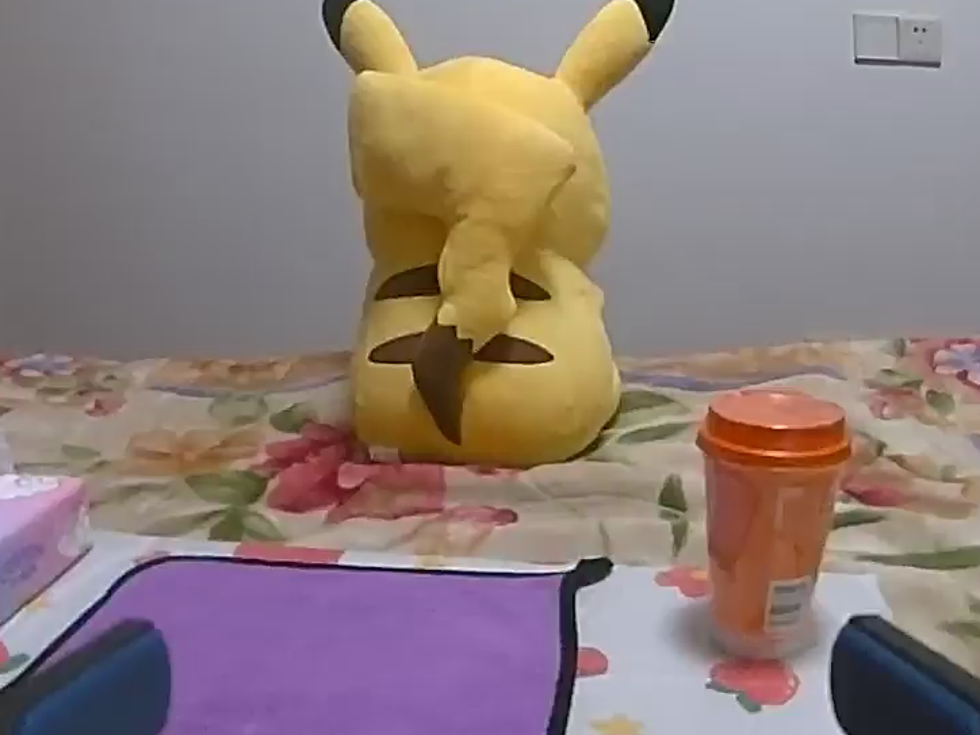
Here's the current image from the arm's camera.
Query: Would a small pan to the left move the orange cup closer to the edge of the picture? Format: JSON
Result: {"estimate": "yes"}
Query: Which way should the orange cup slide to get farther from the centre of the photo, right or left? Format: JSON
Result: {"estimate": "right"}
Query: Starting at the camera, which would the arm touch after the shorter straight move, the orange cup or the yellow plush toy? Format: JSON
Result: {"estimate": "the orange cup"}
